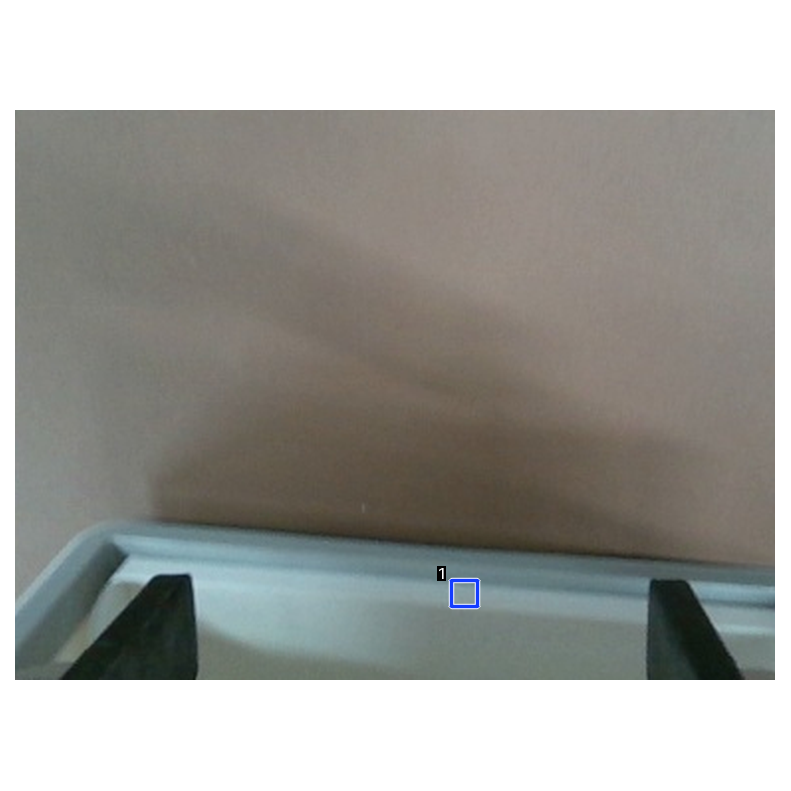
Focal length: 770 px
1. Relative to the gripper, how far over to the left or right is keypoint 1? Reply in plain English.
Around 0.3 inches right.
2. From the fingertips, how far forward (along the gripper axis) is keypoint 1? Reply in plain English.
4.5 inches or so.
